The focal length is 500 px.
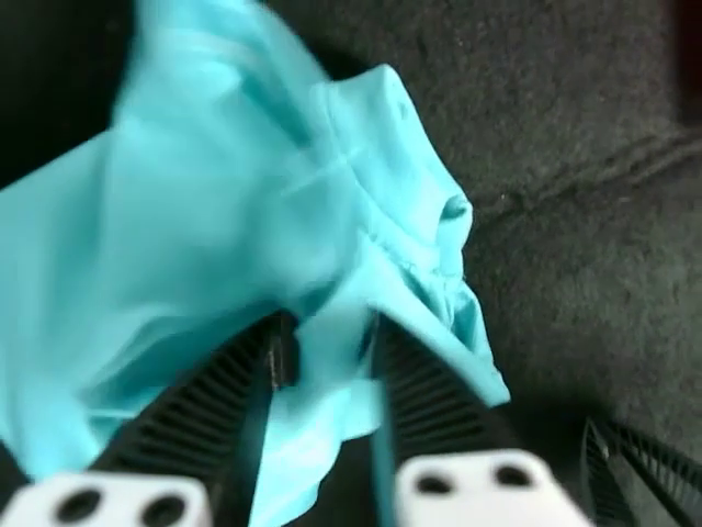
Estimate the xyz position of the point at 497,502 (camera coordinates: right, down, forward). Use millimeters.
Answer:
(22, 34, 70)

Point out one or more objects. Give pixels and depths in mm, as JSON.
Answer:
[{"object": "turquoise shirt", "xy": [221, 198], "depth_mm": 132}, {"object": "black table", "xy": [592, 220], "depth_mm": 163}]

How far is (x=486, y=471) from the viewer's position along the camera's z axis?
0.248ft

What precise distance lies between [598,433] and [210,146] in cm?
16.4

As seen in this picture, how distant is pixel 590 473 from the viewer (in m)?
0.182

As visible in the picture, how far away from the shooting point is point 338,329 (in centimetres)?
13.2

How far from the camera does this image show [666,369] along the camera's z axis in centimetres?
17.3

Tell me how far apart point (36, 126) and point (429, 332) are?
5.74 inches

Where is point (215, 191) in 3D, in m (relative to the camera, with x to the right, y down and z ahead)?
(-0.033, -0.017, 0.132)

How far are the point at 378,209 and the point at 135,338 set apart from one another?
75 mm

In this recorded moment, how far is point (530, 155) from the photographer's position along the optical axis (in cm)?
15.9

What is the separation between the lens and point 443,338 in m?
0.138

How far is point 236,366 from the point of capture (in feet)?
0.345

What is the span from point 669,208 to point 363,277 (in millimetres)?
106

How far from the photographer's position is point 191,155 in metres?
0.131

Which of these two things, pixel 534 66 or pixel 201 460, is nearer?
pixel 201 460

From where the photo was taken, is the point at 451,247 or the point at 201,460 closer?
the point at 201,460
